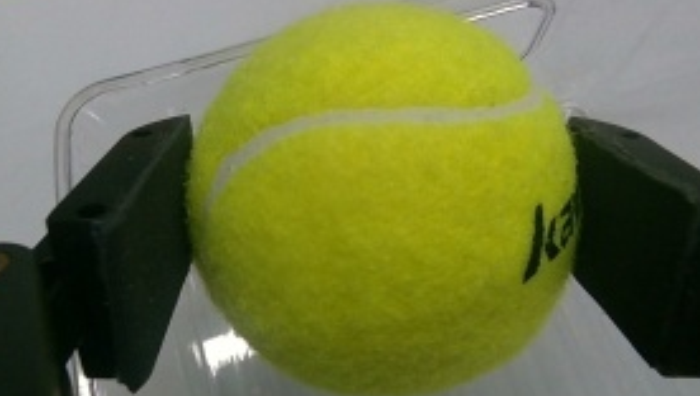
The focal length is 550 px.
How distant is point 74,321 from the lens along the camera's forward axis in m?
0.07

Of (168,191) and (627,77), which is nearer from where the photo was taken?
(168,191)

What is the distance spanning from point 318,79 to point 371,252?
0.02 meters

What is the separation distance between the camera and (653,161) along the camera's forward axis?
3.44 inches

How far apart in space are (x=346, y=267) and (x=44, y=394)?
0.03m

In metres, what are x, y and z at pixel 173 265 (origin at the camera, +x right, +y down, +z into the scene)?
(-0.029, 0.011, 0.090)

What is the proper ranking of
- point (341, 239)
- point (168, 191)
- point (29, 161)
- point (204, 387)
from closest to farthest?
point (341, 239)
point (168, 191)
point (204, 387)
point (29, 161)

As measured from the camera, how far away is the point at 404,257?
6.3 centimetres

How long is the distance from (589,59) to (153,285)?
7.24 inches

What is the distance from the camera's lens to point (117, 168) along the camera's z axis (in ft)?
0.28

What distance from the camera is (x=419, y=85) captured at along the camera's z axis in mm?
66

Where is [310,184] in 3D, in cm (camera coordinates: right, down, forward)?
(-0.5, -0.2, 6.4)

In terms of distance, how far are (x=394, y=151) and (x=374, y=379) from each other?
0.103ft

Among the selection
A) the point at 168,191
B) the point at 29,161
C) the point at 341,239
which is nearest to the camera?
the point at 341,239

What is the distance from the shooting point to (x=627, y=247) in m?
0.09

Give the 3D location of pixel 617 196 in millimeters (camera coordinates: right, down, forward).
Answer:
(43, 0, 89)

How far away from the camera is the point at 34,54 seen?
217mm

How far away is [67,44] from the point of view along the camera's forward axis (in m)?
0.22

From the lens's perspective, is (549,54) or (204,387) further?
(549,54)

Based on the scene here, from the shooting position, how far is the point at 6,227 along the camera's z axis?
187 mm

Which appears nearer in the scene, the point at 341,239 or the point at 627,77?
the point at 341,239

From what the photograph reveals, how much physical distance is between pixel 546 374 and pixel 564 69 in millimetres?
110

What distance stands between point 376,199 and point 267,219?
0.01 meters
